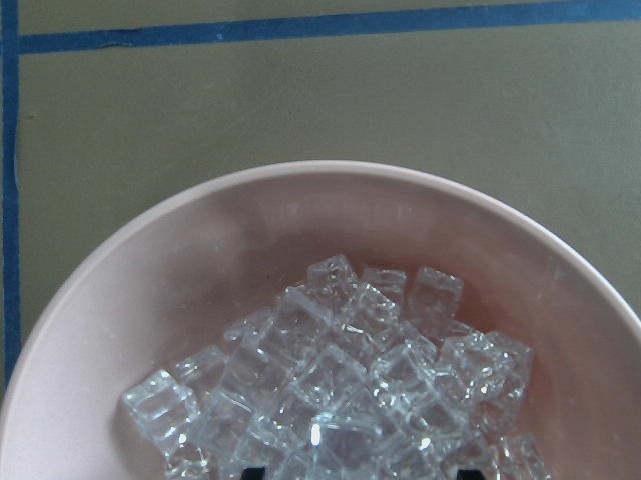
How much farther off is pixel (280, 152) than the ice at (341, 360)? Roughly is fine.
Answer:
by 5cm
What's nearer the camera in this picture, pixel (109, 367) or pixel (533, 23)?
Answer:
Pretty sure it's pixel (109, 367).
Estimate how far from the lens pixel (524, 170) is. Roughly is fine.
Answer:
Approximately 22cm.
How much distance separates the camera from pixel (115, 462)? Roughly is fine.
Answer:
It's roughly 18cm from the lens.
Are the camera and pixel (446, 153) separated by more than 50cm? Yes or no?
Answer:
No.
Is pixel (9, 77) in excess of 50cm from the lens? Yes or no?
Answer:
No.
